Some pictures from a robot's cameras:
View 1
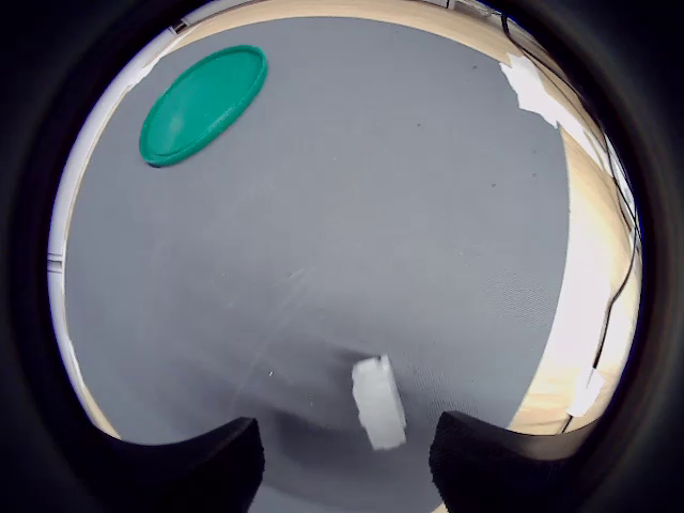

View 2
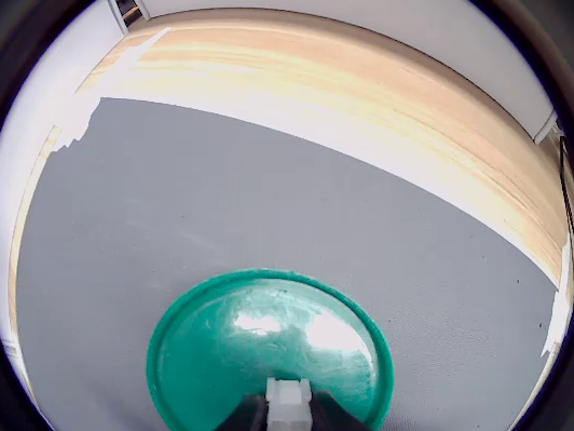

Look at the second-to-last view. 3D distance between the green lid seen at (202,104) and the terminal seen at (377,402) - 14.8 cm.
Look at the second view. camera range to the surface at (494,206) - 10.1 cm.
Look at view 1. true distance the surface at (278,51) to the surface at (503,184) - 12.9 cm.
